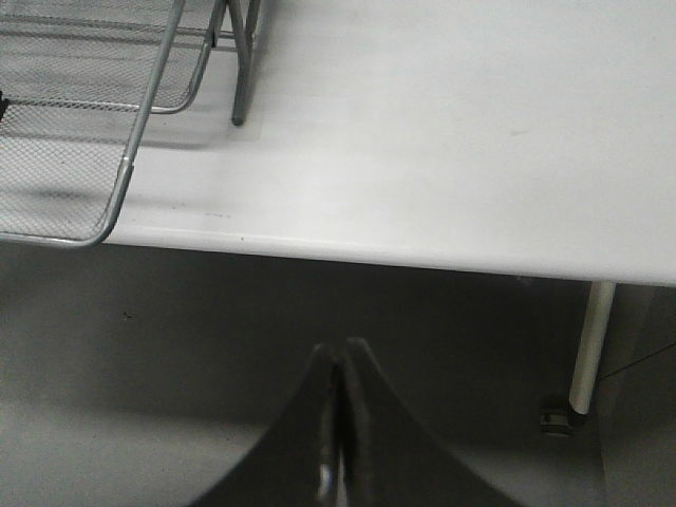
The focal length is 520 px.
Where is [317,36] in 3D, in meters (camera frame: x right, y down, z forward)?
(-0.017, -0.198, 0.504)

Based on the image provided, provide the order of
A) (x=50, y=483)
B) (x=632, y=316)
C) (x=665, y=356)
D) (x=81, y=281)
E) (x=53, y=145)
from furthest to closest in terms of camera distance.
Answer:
(x=81, y=281) > (x=50, y=483) > (x=632, y=316) > (x=665, y=356) > (x=53, y=145)

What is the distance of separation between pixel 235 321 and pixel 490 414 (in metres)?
0.574

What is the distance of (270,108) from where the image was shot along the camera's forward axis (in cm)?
46.8

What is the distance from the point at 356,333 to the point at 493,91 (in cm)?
75.6

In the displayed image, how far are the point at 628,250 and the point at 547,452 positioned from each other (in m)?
0.759

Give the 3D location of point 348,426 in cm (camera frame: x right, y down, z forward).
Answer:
(0.2, 3.1, 8.8)

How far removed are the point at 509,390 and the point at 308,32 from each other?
0.852 m

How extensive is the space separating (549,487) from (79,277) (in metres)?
1.097

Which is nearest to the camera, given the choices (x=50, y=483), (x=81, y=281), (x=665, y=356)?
(x=665, y=356)

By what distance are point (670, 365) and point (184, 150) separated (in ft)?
2.243

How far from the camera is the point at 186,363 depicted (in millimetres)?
1131

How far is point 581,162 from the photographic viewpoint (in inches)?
17.17

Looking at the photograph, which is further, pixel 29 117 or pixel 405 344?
pixel 405 344

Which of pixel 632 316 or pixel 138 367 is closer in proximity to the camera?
pixel 632 316

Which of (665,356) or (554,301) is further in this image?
(554,301)

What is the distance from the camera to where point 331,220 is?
41.8cm

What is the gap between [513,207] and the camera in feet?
1.373

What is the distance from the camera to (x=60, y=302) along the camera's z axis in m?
1.202

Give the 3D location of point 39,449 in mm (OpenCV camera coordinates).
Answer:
(-599, 423, 1065)

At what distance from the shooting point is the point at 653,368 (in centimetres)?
75.1

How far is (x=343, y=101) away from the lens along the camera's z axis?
0.469 metres

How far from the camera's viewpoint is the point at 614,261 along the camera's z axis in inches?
15.66
